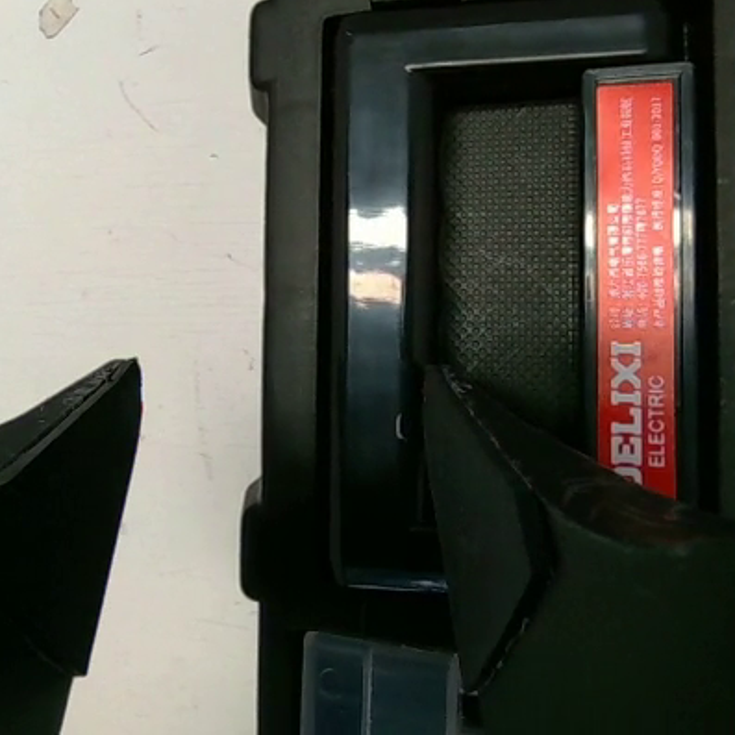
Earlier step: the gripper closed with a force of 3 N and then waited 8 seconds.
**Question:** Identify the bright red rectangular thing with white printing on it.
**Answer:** A Delixi Electric label

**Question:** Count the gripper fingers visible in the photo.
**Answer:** Two

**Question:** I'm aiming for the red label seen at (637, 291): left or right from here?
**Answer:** Right

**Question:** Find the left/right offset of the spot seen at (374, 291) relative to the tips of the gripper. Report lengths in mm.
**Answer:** Right: 21 millimeters

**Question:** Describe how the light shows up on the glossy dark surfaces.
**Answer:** The light makes bright, whitish reflections on the glossy dark plastic.

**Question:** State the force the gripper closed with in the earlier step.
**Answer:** 3 N

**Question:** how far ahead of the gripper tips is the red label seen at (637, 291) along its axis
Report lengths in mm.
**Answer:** ~11 millimeters

